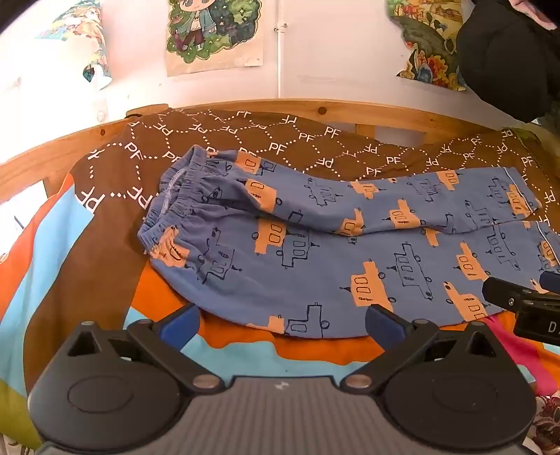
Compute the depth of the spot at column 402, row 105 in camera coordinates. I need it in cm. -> 56.4
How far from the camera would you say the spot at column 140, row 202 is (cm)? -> 26.6
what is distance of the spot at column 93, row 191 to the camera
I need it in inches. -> 8.7
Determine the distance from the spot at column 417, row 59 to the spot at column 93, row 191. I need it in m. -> 0.757
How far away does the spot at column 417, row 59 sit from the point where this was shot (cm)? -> 49.5
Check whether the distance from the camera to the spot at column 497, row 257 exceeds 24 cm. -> Yes.
